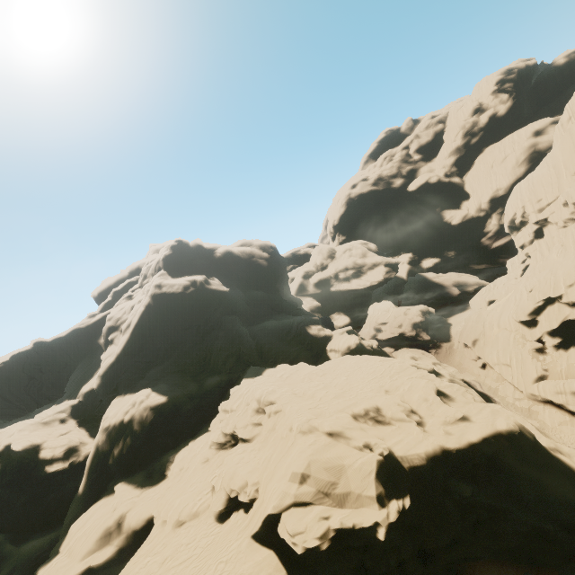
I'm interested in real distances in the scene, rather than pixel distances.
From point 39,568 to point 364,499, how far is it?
31.2 meters

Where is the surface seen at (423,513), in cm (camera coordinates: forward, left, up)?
(1986, -940, -1561)

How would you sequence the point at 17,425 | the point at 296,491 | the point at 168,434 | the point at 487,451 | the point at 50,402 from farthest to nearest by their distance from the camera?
the point at 50,402 → the point at 17,425 → the point at 168,434 → the point at 487,451 → the point at 296,491

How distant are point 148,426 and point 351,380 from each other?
965 inches

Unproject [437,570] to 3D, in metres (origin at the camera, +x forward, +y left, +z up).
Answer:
(20.62, -10.73, -20.33)

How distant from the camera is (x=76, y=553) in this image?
25.5m

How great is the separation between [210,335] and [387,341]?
1508 inches

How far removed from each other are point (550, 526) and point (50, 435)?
50733mm

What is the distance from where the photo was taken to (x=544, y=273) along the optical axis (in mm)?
41875

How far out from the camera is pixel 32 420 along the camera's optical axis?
37.3 meters

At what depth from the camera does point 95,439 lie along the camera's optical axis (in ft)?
113

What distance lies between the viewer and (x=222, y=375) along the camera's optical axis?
42.8 meters

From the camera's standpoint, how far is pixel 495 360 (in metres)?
42.9

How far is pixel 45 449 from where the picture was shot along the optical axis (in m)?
33.6

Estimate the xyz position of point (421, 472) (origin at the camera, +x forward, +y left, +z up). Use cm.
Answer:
(2011, -939, -1291)

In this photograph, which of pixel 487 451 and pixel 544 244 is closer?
pixel 487 451

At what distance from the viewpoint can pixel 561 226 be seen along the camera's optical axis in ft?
154

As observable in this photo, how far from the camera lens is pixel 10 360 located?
5344 centimetres

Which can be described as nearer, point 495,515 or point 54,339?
point 495,515

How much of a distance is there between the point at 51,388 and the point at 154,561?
48.3 metres

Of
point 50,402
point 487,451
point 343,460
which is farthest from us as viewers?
point 50,402

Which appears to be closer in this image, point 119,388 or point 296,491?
point 296,491

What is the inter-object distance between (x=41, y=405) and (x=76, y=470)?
2576cm
